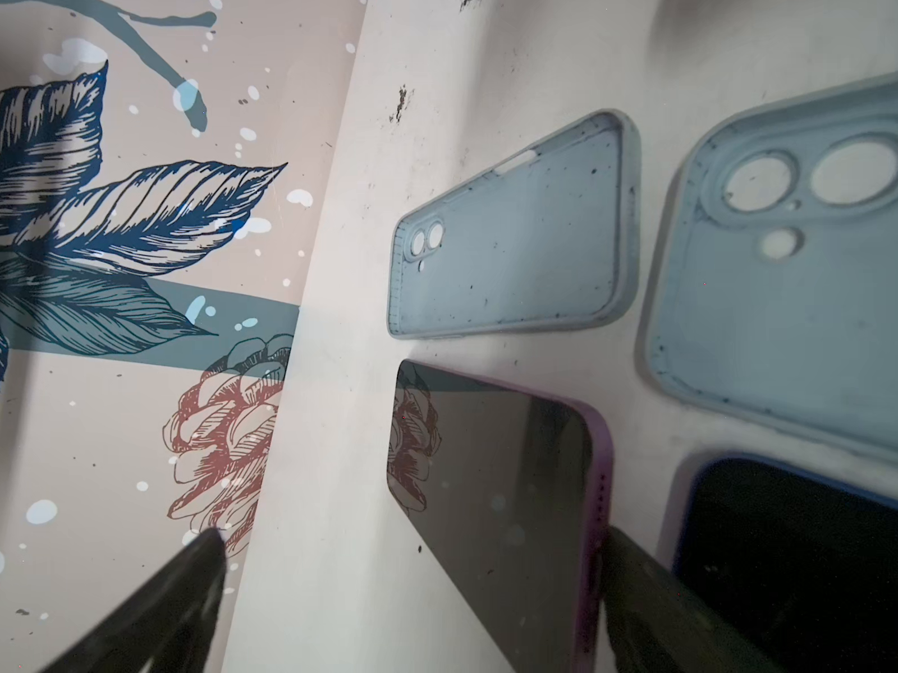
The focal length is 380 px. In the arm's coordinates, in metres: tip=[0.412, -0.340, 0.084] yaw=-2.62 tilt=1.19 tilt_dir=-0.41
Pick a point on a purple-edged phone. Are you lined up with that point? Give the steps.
Purple-edged phone: at (501, 494)
Spot straight below the gripper: (554, 528)
Gap right in the image ≈ -0.025 m
Gap up in the image ≈ 0.009 m
Image right, in the arm's axes = (cos(yaw), sin(yaw)) = (cos(-2.62), sin(-2.62)) = (-0.867, -0.498)
Image up, in the arm's axes = (-sin(yaw), cos(yaw)) = (0.498, -0.867)
Move = gap right · image right + gap up · image up = -0.025 · (-0.867, -0.498) + 0.009 · (0.498, -0.867) = (0.026, 0.005) m
Goal = tip + move = (0.412, -0.340) + (0.026, 0.005) = (0.438, -0.335) m
Length of the move = √(0.026² + 0.005²) = 0.026 m
Lined up (within 0.02 m)? 0.026 ≥ 0.02, so no
